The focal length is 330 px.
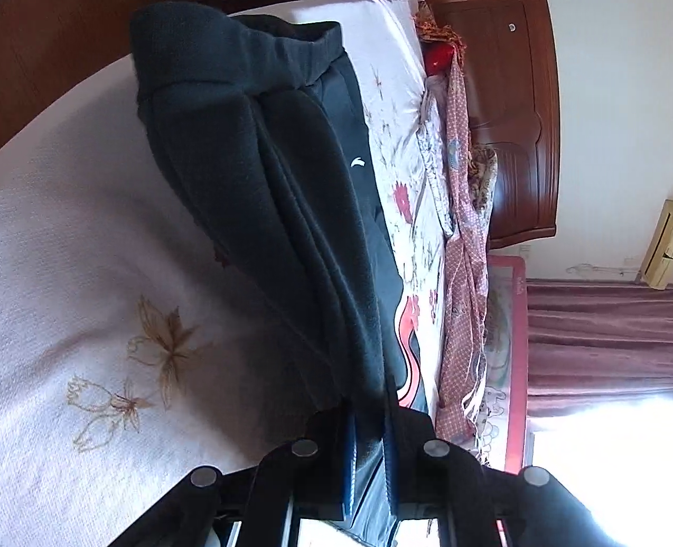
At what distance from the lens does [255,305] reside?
22.8 cm

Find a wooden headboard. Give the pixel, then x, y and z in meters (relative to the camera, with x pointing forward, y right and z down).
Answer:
(514, 111), at (1.421, 0.929, -0.911)

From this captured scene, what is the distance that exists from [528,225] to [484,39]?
132.5cm

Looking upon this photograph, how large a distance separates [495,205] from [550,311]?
1.043 meters

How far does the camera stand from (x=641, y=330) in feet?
5.623

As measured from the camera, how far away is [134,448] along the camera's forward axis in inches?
5.12

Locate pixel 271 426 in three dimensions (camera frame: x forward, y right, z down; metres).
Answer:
(0.234, -0.053, 0.119)

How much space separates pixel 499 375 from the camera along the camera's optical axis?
1561 millimetres

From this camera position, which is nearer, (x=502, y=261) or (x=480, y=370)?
(x=480, y=370)

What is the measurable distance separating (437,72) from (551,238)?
66.32 inches

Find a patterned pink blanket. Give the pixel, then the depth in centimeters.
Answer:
(466,280), 111.2 centimeters

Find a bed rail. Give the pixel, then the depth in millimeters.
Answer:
[516,354], 1591 millimeters

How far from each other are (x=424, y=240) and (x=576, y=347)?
205.0 cm

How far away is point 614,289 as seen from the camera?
2.044 m

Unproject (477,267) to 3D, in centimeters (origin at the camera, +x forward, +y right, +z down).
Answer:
(114.9, 52.7, -3.0)

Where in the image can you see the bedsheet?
(59, 280)

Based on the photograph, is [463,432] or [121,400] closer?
[121,400]

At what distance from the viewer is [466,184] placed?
1.159m

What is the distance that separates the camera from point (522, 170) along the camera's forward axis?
1.682m

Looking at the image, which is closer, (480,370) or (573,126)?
(480,370)

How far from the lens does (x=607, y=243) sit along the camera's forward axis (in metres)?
1.859
